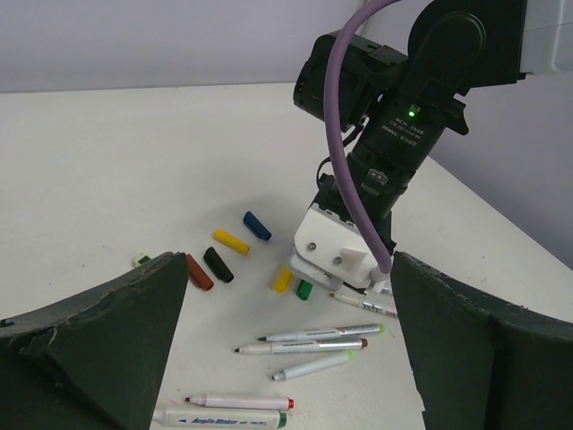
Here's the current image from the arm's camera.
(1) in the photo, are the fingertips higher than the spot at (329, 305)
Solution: Yes.
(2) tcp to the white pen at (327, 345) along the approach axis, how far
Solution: About 3.9 cm.
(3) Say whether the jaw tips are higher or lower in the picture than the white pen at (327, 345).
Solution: Higher.
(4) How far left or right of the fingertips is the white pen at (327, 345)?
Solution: 3.8 cm to the right.
